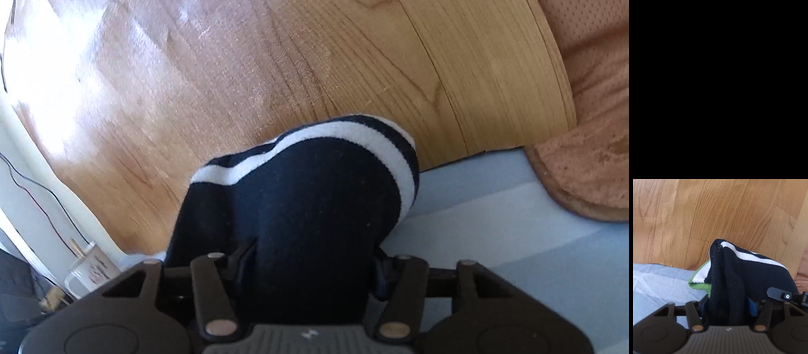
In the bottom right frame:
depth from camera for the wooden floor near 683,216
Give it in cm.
It's about 19.9 cm away.

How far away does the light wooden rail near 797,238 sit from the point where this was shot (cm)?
25.2 cm.

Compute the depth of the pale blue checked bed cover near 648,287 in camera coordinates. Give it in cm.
Maybe 16.0 cm.

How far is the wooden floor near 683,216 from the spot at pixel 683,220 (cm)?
The distance is about 0.8 cm.

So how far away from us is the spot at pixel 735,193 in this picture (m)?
0.186 m from the camera.

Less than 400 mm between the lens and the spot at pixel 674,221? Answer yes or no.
yes

